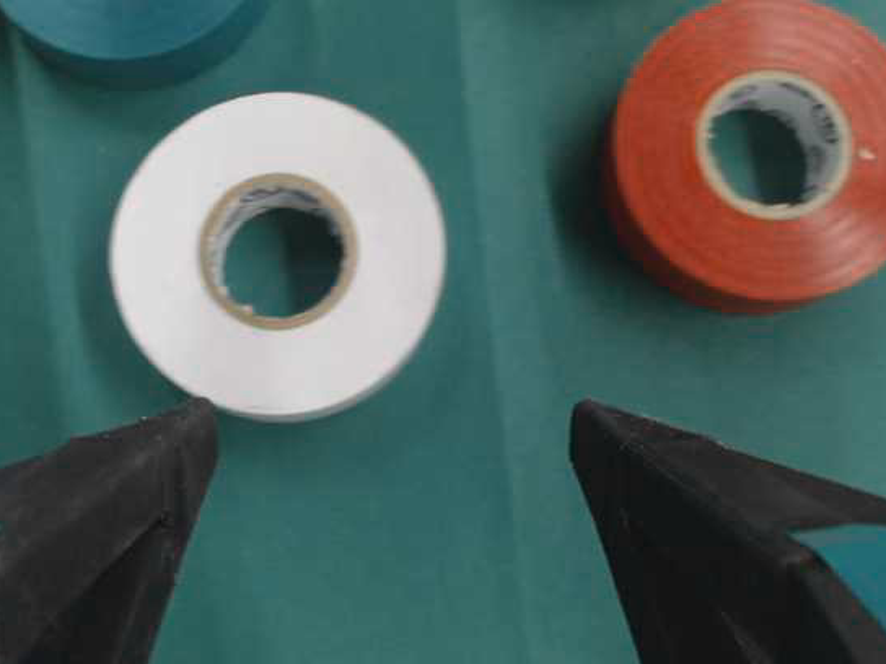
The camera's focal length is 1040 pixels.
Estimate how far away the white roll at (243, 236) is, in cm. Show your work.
Real size ~ 7.6 cm
Edge pixels: (130, 180), (426, 328)
Apparent size = sqrt((426 - 130)**2 + (328 - 180)**2) = 331 px
Depth = focal length * real size / apparent size = 1040 * 7.6 / 331 = 23.9 cm
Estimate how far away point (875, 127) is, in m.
0.239
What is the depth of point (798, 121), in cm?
25.2
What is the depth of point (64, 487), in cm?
11.8
